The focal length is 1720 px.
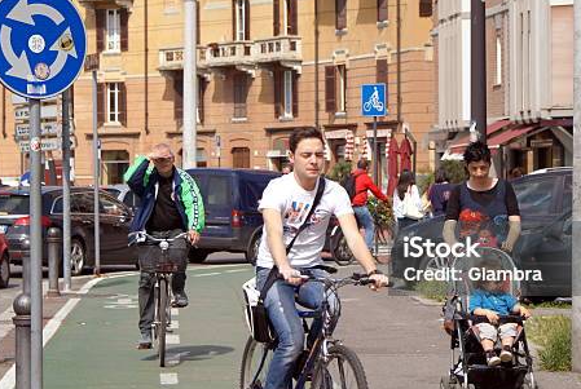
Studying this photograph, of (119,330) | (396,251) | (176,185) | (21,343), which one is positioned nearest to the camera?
(21,343)

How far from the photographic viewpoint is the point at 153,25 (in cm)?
7407

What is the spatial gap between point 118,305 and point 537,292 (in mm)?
5374

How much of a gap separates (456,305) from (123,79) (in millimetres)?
63794

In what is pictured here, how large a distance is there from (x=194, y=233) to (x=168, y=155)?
721 mm

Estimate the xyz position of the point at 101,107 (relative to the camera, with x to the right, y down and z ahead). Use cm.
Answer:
(-823, -378, 7497)

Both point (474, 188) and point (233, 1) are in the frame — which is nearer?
point (474, 188)

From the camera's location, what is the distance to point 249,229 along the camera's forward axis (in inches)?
1372

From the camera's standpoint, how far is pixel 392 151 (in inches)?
2254

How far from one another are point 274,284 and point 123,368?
5273mm

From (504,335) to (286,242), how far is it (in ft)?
9.06

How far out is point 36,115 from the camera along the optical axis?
9.74m

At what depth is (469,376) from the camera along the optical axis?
38.9 ft

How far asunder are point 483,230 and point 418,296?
31.9ft

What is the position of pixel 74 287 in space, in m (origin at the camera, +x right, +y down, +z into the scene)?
(-3.30, 1.42, 26.34)

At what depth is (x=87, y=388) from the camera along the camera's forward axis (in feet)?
43.1

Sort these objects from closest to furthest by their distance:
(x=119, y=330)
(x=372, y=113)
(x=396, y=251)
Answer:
(x=119, y=330) → (x=396, y=251) → (x=372, y=113)

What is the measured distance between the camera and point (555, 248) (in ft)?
69.2

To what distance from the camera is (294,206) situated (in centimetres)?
959

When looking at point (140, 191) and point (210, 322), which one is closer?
point (140, 191)

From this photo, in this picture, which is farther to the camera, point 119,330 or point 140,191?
point 119,330

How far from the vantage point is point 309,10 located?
67.0 meters

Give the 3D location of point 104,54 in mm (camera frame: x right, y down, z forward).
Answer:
(-8189, -6143, 75557)
